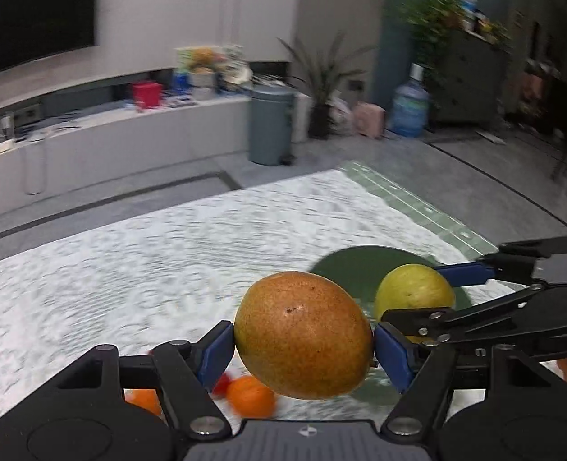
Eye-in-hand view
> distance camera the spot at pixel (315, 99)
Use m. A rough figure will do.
approx. 2.1 metres
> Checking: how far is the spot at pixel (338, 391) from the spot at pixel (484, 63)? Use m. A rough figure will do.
approx. 3.5 metres
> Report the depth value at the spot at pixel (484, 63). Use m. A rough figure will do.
approx. 2.5 metres
